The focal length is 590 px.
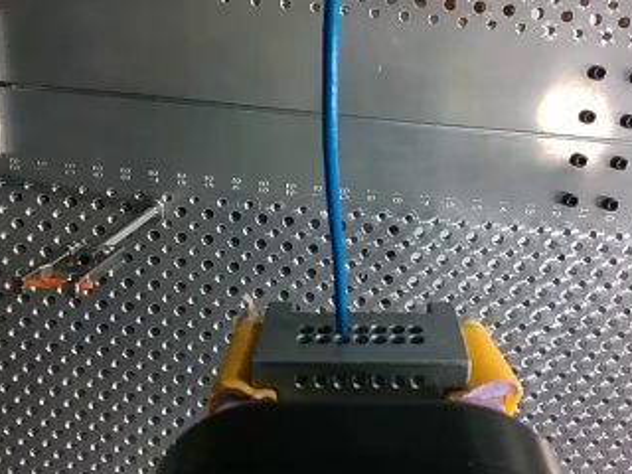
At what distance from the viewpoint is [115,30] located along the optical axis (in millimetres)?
418

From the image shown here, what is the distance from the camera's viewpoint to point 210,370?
0.486m

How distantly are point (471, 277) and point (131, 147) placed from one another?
27.1 cm

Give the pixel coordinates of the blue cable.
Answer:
[332, 149]

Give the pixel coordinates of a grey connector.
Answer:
[362, 348]

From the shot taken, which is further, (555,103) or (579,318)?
(579,318)

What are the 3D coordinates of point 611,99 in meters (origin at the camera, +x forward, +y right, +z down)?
(0.413, 0.208, -0.097)

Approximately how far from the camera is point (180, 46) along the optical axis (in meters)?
0.419

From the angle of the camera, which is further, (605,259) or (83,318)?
(83,318)

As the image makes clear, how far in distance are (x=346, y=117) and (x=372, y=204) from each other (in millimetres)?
66

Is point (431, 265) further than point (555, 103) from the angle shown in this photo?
Yes

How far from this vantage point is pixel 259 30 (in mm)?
413

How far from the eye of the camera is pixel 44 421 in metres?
0.508

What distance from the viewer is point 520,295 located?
0.457 m

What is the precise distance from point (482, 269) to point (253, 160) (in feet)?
0.631

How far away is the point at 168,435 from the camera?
19.90 inches

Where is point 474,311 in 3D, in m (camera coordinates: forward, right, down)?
(0.462, 0.126, 0.059)

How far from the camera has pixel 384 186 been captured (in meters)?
0.438

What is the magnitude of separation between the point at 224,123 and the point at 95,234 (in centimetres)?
13.0
